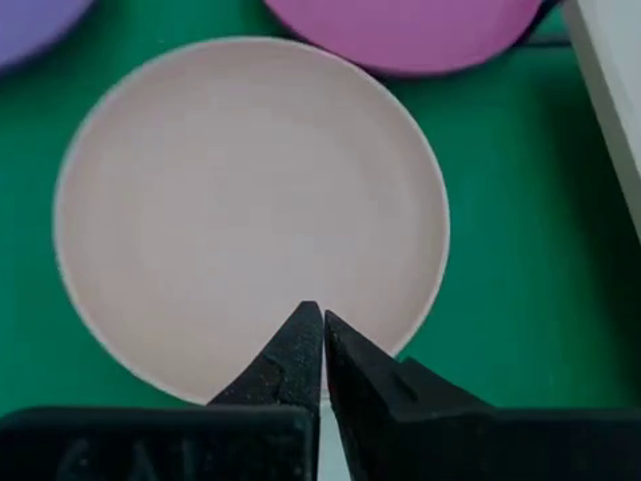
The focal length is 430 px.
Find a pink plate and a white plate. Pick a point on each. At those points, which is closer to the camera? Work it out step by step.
Pink plate: at (409, 38), depth ≈ 27.2 cm
White plate: at (251, 198), depth ≈ 23.5 cm
Depths: 23.5 < 27.2
Closer to the camera: white plate
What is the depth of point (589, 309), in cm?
23.8
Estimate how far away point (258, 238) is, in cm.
22.9
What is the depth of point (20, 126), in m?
0.240
